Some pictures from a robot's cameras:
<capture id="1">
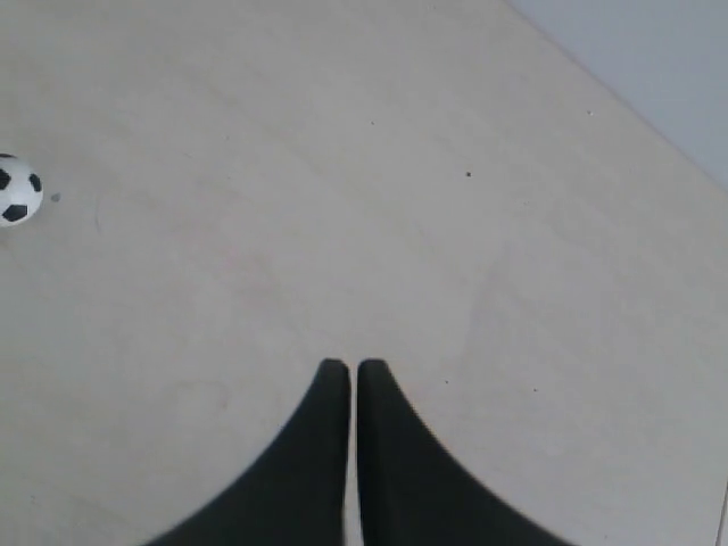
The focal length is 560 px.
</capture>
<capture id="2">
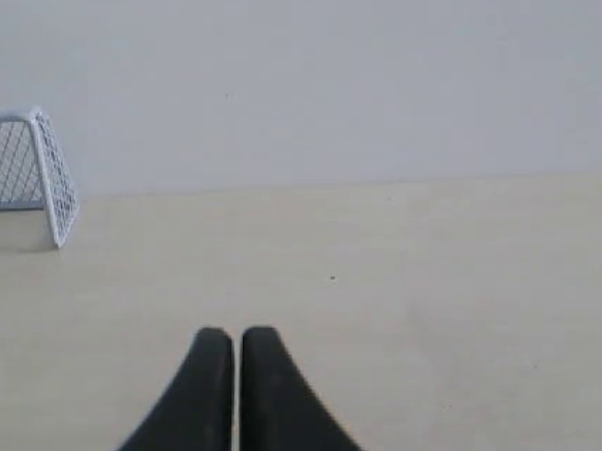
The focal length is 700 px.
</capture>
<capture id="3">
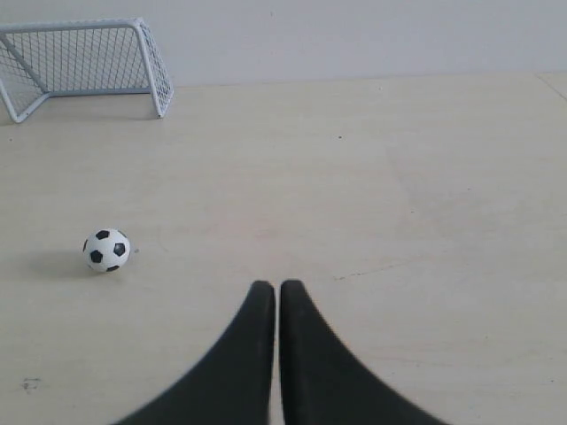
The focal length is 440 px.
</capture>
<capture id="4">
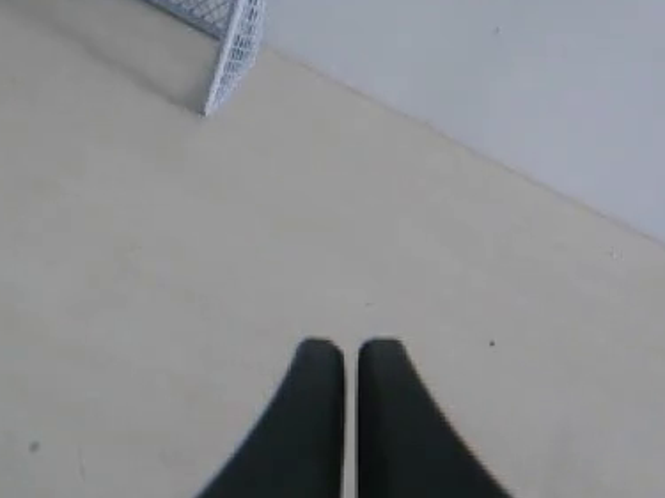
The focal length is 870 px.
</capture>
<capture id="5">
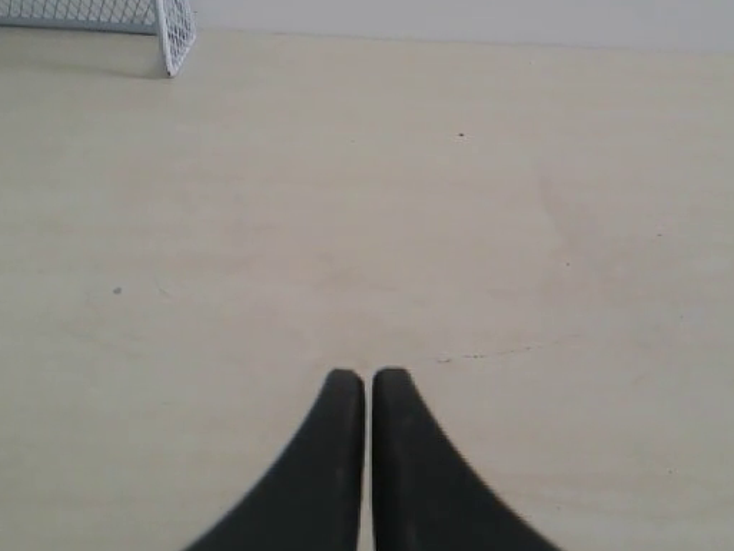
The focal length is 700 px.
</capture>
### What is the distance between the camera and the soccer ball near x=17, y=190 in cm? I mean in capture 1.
Around 26.2 centimeters

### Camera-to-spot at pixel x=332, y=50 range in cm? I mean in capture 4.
Around 64.1 centimeters

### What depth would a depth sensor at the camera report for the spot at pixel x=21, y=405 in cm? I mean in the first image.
Around 26.7 centimeters

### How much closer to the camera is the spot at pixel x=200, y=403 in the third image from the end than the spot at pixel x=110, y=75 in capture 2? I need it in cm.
56.2 centimeters

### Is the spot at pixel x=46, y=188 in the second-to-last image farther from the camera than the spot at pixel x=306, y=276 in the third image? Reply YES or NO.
YES

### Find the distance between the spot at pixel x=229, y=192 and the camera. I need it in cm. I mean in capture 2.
Around 69.2 centimeters

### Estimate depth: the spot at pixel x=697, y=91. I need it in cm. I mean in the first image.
Around 45.9 centimeters

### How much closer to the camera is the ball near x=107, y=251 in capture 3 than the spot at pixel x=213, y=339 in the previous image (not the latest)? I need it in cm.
13.8 centimeters

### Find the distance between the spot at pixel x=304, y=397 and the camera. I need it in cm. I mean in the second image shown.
Around 9.3 centimeters

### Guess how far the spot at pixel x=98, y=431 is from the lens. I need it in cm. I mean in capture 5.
Around 31.6 centimeters

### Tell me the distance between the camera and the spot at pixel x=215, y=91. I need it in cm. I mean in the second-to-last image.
Around 57.5 centimeters

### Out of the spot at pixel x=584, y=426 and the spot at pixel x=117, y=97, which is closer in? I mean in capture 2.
The spot at pixel x=584, y=426

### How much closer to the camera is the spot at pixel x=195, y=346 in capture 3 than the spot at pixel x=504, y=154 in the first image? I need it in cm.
12.6 centimeters

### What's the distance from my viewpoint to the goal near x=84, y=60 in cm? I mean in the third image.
Around 61.8 centimeters

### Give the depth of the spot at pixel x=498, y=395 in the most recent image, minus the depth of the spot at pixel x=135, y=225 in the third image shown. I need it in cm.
-7.4 centimeters

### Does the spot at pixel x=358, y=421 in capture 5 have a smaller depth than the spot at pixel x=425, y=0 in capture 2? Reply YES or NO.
YES

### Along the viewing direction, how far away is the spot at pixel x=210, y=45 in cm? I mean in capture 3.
Around 62.2 centimeters

